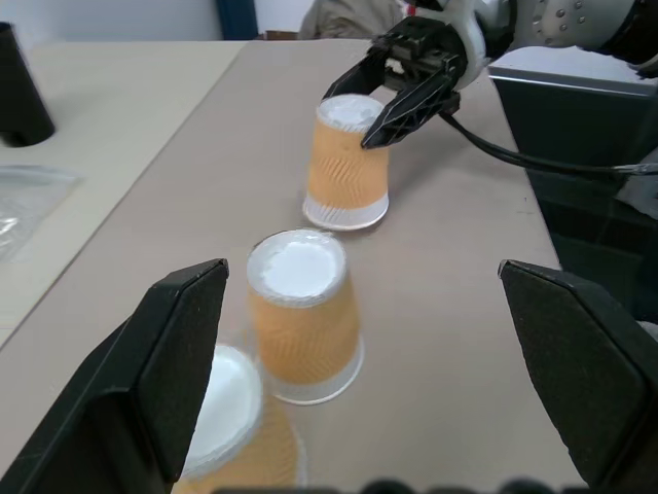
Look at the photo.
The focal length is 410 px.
**Question:** Answer this for the image: pixel (115,338) closer to the camera than pixel (58,244)?
**Answer:** yes

**Question:** Determine the additional camera distance of pixel (450,171) over pixel (176,447). Answer in centimeters. No need to be exact. Tell me briefly.
**Answer:** Looks like 32 cm.

**Question:** Is pixel (193,312) nearer than 20 cm to the camera or not?
**Answer:** yes

**Question:** Tell me the distance between pixel (260,404) and pixel (193,312). Answer in centimeters. No need to be exact. Tell me briefly.
**Answer:** My estimate is 9 cm.

**Question:** Estimate the distance from the camera to pixel (260,404). Answer in centimeters. No need to be exact. Tell me briefly.
**Answer:** I'd estimate 16 cm.

